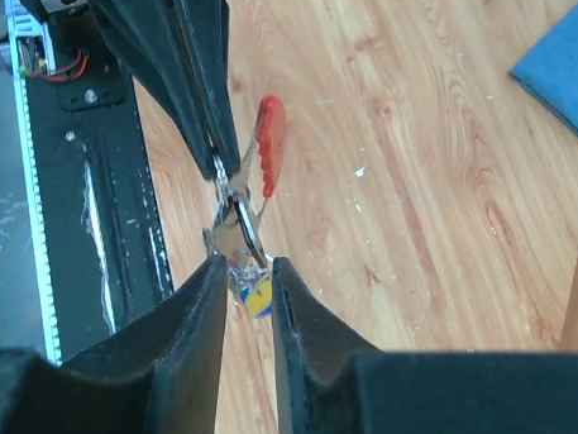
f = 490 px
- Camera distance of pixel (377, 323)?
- 0.514m.
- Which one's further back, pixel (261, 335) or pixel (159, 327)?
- Pixel (261, 335).
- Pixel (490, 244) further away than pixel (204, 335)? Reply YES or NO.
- YES.
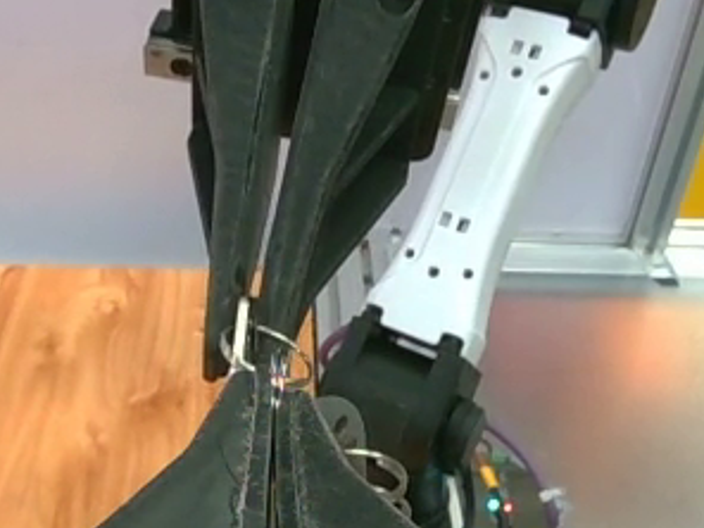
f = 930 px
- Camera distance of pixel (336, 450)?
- 0.111m.
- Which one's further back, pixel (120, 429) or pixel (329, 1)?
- Pixel (120, 429).
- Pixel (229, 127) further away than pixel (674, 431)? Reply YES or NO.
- NO.
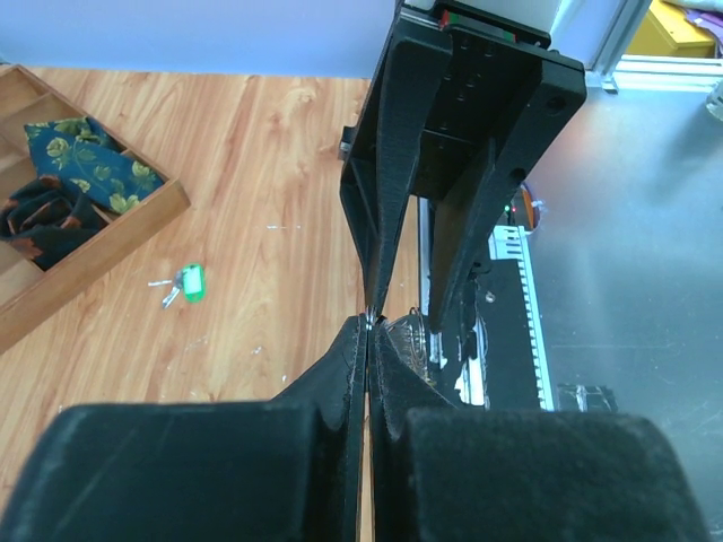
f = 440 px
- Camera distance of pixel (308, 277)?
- 0.506m.
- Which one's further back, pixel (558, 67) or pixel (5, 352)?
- Pixel (5, 352).
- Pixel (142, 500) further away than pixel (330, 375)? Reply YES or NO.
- NO.
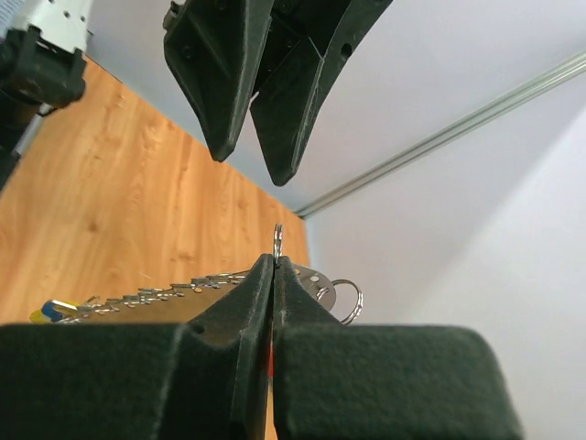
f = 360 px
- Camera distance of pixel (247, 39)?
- 0.153m.
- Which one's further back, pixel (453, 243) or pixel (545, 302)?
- Pixel (453, 243).
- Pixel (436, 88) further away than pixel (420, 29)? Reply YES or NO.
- YES.
